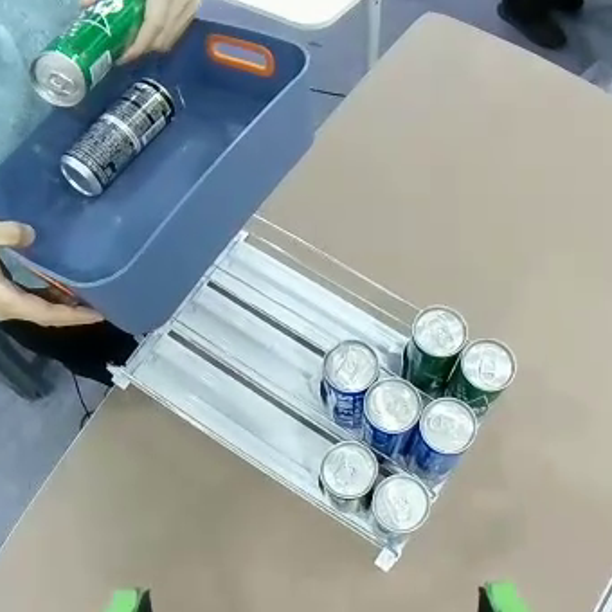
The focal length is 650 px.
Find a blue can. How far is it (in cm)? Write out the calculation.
Location: (445, 432)
Endpoints: (416, 428), (463, 451)
Apparent size = sqrt((463 - 416)**2 + (451 - 428)**2) = 52 px
Physical size ~ 4.6 cm
Distance = focal length * physical size / apparent size = 650 * 4.6 / 52 = 57.5 cm
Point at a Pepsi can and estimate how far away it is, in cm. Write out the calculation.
Location: (393, 405)
Endpoints: (363, 405), (413, 427)
Apparent size = sqrt((413 - 363)**2 + (427 - 405)**2) = 55 px
Physical size ~ 4.7 cm
Distance = focal length * physical size / apparent size = 650 * 4.7 / 55 = 55.5 cm
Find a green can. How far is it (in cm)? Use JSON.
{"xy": [81, 54], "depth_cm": 41.9}
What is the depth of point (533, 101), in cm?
84.1
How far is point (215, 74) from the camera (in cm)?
57.9
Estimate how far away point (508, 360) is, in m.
0.579
